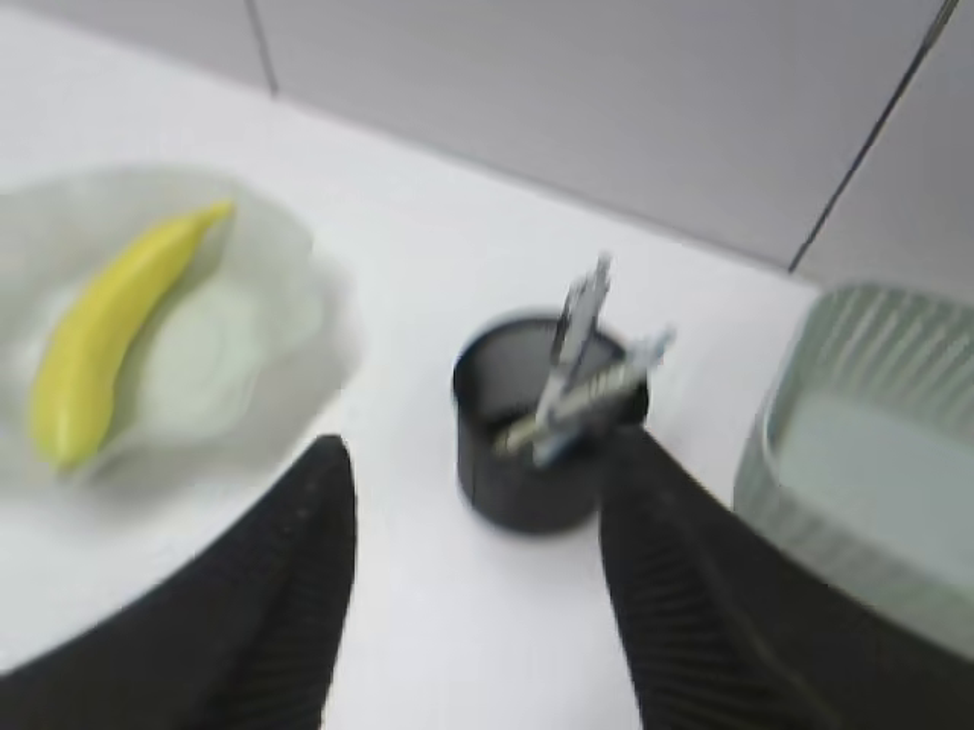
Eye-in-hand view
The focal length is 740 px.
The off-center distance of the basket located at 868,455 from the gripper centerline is 20.4 centimetres right.
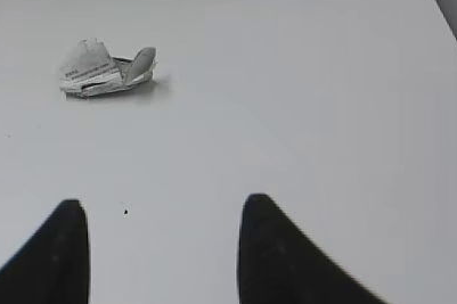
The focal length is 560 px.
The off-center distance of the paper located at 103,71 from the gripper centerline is 4.1 centimetres left.
